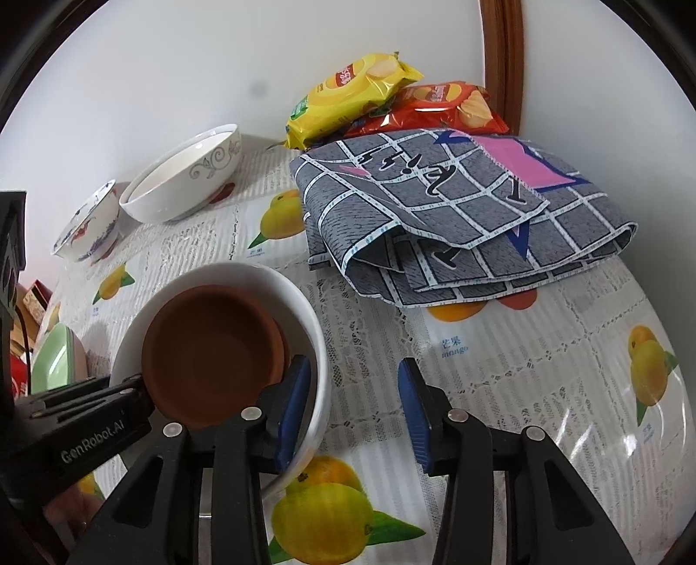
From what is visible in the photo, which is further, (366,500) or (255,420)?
(366,500)

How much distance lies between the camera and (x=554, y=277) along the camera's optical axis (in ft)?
0.49

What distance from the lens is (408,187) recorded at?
0.19 meters

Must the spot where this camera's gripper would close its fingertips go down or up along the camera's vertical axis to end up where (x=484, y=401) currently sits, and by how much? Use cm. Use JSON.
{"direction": "down", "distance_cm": 1.9}

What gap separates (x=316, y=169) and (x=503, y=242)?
0.459 feet

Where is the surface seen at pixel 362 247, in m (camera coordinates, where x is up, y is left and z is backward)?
(0.020, -0.004, -0.110)

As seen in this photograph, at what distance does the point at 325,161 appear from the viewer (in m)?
0.20

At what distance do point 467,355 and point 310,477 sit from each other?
0.355 ft

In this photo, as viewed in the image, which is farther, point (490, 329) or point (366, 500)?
point (490, 329)

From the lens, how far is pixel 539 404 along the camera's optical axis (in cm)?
11.4

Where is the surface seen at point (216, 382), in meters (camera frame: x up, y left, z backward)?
(-0.042, 0.067, -0.115)

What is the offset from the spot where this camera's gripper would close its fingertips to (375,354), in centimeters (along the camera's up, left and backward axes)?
(0.3, -1.1, -2.0)

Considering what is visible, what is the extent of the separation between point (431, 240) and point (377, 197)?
4.2 cm

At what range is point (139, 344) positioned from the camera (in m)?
0.11

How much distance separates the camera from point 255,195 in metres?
0.28

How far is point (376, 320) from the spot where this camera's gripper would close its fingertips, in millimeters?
41

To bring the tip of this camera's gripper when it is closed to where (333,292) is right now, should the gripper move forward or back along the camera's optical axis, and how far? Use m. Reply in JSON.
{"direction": "forward", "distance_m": 0.049}

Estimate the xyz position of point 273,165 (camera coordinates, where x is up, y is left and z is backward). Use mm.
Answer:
(175, 106, -317)

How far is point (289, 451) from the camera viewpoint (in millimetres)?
70

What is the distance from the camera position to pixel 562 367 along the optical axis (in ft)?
0.40

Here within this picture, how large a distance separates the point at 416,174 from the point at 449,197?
0.114ft

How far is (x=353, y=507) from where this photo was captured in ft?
0.34

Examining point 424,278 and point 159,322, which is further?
point 424,278

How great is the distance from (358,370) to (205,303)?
0.09 metres

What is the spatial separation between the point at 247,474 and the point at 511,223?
0.625ft

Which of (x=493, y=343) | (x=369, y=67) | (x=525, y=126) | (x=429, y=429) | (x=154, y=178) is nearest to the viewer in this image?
(x=429, y=429)

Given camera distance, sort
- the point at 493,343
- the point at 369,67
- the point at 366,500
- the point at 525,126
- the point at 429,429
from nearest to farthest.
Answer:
the point at 429,429
the point at 366,500
the point at 493,343
the point at 369,67
the point at 525,126
